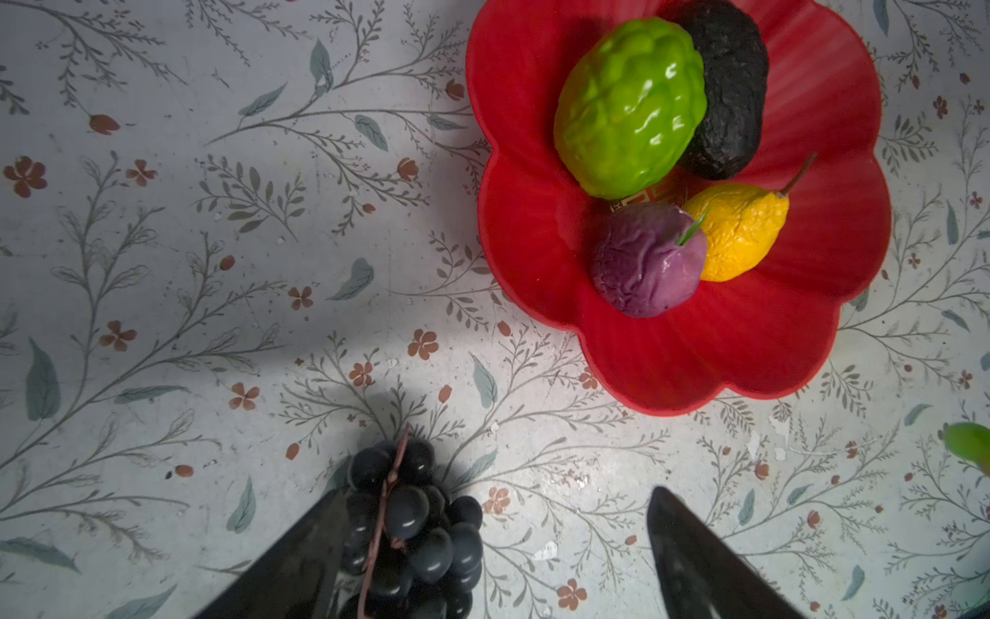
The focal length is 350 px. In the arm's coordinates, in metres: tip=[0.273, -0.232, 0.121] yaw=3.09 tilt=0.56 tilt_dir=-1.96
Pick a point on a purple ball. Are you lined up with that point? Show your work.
Purple ball: pixel (644, 272)
Spot straight below the gripper: (452, 416)
Offset right in the image: about 0.087 m
Offset up in the image: about 0.072 m
Image right, in the arm's axes = (cos(yaw), sin(yaw)) = (cos(3.09), sin(3.09)) = (-0.999, 0.052)
Image up, in the arm's axes = (-sin(yaw), cos(yaw)) = (-0.052, -0.999)
Move = offset right * image right + offset up * image up = 0.087 * (-0.999, 0.052) + 0.072 * (-0.052, -0.999) = (-0.091, -0.067) m
New position = tip + move = (0.273, -0.232) + (-0.091, -0.067) = (0.182, -0.299) m
Length of the move = sqrt((-0.091)^2 + (-0.067)^2) = 0.113 m
Lined up (within 0.02 m)? 0.113 >= 0.02, so no
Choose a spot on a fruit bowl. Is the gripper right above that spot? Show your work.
Fruit bowl: pixel (747, 338)
Spot straight below the gripper: (452, 416)
Offset right in the image: about 0.174 m
Offset up in the image: about 0.041 m
Image right, in the arm's axes = (cos(yaw), sin(yaw)) = (cos(3.09), sin(3.09)) = (-0.999, 0.052)
Image up, in the arm's axes = (-sin(yaw), cos(yaw)) = (-0.052, -0.999)
Move = offset right * image right + offset up * image up = 0.174 * (-0.999, 0.052) + 0.041 * (-0.052, -0.999) = (-0.176, -0.032) m
New position = tip + move = (0.273, -0.232) + (-0.176, -0.032) = (0.097, -0.264) m
Length of the move = sqrt((-0.176)^2 + (-0.032)^2) = 0.179 m
Lined up (within 0.02 m)? 0.179 >= 0.02, so no
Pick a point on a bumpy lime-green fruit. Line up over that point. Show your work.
Bumpy lime-green fruit: pixel (630, 106)
Spot straight below the gripper: (452, 416)
Offset right in the image: about 0.071 m
Offset up in the image: about 0.138 m
Image right, in the arm's axes = (cos(yaw), sin(yaw)) = (cos(3.09), sin(3.09)) = (-0.999, 0.052)
Image up, in the arm's axes = (-sin(yaw), cos(yaw)) = (-0.052, -0.999)
Move = offset right * image right + offset up * image up = 0.071 * (-0.999, 0.052) + 0.138 * (-0.052, -0.999) = (-0.078, -0.134) m
New position = tip + move = (0.273, -0.232) + (-0.078, -0.134) = (0.195, -0.366) m
Length of the move = sqrt((-0.078)^2 + (-0.134)^2) = 0.155 m
Lined up before moving (within 0.02 m)? 0.155 >= 0.02, so no
